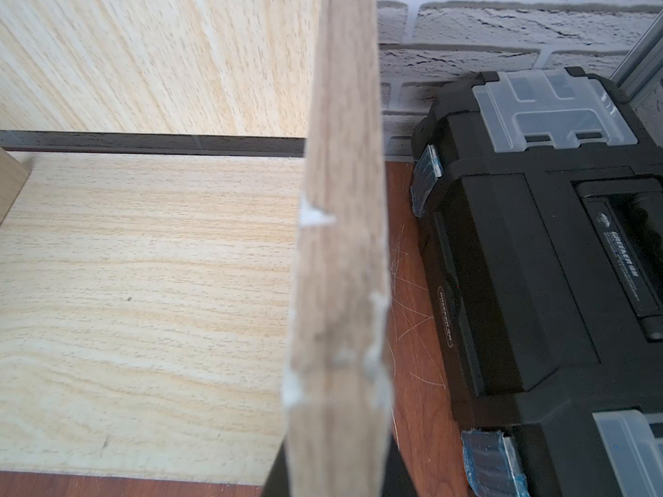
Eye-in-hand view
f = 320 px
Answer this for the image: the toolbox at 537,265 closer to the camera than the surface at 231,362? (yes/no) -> no
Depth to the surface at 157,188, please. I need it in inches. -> 7.3 inches
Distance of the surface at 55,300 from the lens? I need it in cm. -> 16.9 centimeters
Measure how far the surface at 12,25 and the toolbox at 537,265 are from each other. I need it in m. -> 0.309 meters
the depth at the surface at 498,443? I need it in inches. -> 8.9 inches
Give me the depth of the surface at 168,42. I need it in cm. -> 11.9 centimeters
